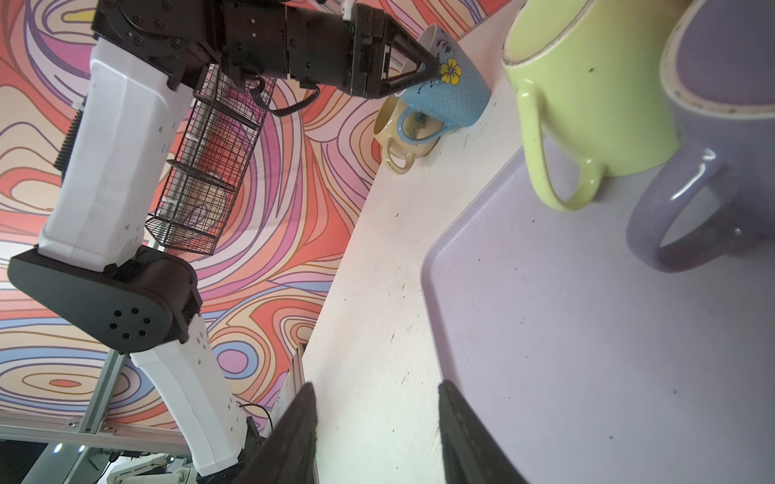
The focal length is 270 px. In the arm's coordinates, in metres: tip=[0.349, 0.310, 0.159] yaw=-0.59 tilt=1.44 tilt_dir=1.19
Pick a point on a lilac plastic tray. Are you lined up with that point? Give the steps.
Lilac plastic tray: at (609, 364)
Going straight down, the gripper lands at: (590, 452)
Offset right in the image ≈ 0.032 m
Offset up in the image ≈ 0.031 m
Image right, in the arm's axes = (cos(yaw), sin(yaw)) = (cos(-0.59), sin(-0.59)) = (0.831, -0.556)
Image up, in the arm's axes = (-sin(yaw), cos(yaw)) = (0.556, 0.831)
Move = offset right * image right + offset up * image up = 0.032 * (0.831, -0.556) + 0.031 * (0.556, 0.831) = (0.044, 0.008) m
Target = tip + move = (0.349, 0.310) + (0.044, 0.008) = (0.393, 0.318) m
Distance to move = sqrt(0.044^2 + 0.008^2) = 0.045 m
Lined up (within 0.02 m)? 0.045 >= 0.02, so no
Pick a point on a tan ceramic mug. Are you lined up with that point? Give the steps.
Tan ceramic mug: at (421, 125)
Going straight down, the gripper lands at: (590, 452)
Offset right in the image ≈ 0.008 m (measured in the arm's xy plane; from this camera angle, the point appears left of the landing spot)
Offset up in the image ≈ 0.360 m
Image right, in the arm's axes = (cos(yaw), sin(yaw)) = (cos(-0.59), sin(-0.59)) = (0.831, -0.556)
Image up, in the arm's axes = (-sin(yaw), cos(yaw)) = (0.556, 0.831)
Move = offset right * image right + offset up * image up = 0.008 * (0.831, -0.556) + 0.360 * (0.556, 0.831) = (0.207, 0.295) m
Target = tip + move = (0.349, 0.310) + (0.207, 0.295) = (0.556, 0.605) m
Distance to move = sqrt(0.207^2 + 0.295^2) = 0.360 m
Lined up (within 0.02 m)? 0.360 >= 0.02, so no
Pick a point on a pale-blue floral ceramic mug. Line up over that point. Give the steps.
Pale-blue floral ceramic mug: at (450, 98)
Going straight down, the gripper lands at: (590, 452)
Offset right in the image ≈ 0.060 m (measured in the arm's xy plane; from this camera angle, the point appears left of the landing spot)
Offset up in the image ≈ 0.312 m
Image right, in the arm's axes = (cos(yaw), sin(yaw)) = (cos(-0.59), sin(-0.59)) = (0.831, -0.556)
Image up, in the arm's axes = (-sin(yaw), cos(yaw)) = (0.556, 0.831)
Move = offset right * image right + offset up * image up = 0.060 * (0.831, -0.556) + 0.312 * (0.556, 0.831) = (0.223, 0.226) m
Target = tip + move = (0.349, 0.310) + (0.223, 0.226) = (0.572, 0.536) m
Distance to move = sqrt(0.223^2 + 0.226^2) = 0.317 m
Lined up before the move (within 0.02 m)? 0.317 >= 0.02, so no
